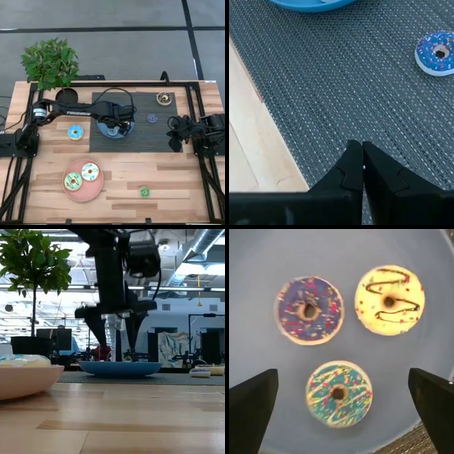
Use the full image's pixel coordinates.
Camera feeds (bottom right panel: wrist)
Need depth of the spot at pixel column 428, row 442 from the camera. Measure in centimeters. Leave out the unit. 18.0
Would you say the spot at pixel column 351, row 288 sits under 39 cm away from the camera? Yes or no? yes
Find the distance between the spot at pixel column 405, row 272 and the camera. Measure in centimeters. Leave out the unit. 13.8
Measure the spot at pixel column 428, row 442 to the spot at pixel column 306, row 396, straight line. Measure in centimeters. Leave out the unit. 11.5
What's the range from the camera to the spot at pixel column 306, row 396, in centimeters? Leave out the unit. 15.8
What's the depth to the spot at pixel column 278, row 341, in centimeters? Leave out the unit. 15.8
